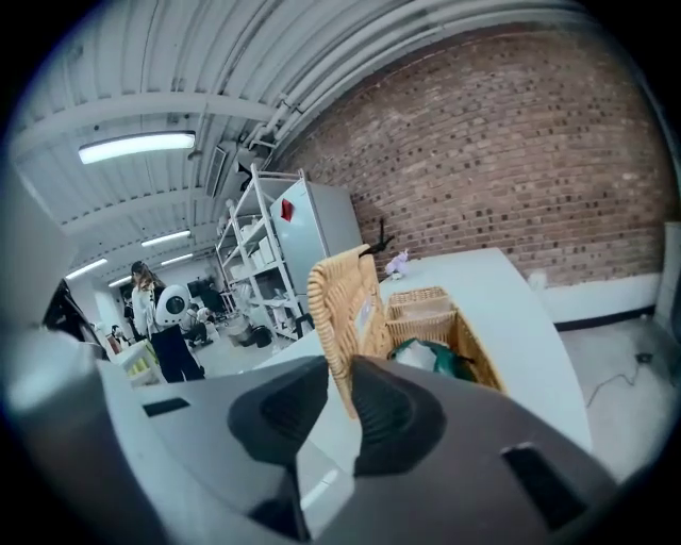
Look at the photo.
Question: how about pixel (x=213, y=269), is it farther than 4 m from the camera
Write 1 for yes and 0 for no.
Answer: 1

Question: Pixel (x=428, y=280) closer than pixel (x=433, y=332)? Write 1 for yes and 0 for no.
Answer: 0

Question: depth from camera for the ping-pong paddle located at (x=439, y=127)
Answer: This photo doesn't show any ping-pong paddle.

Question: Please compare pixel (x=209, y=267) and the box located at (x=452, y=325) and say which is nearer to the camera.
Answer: the box located at (x=452, y=325)

